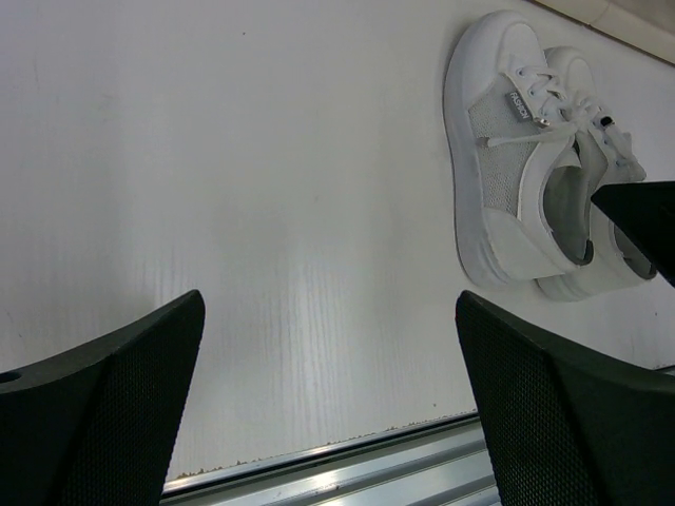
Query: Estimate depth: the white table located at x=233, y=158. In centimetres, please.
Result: 26.4 cm
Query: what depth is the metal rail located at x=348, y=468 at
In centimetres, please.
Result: 27.6 cm
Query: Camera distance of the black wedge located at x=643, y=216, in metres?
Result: 0.244 m
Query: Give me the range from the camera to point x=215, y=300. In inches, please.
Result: 9.8 in
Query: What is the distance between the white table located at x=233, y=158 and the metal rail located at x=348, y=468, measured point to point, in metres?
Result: 0.218 m
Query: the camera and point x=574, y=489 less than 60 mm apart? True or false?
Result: false
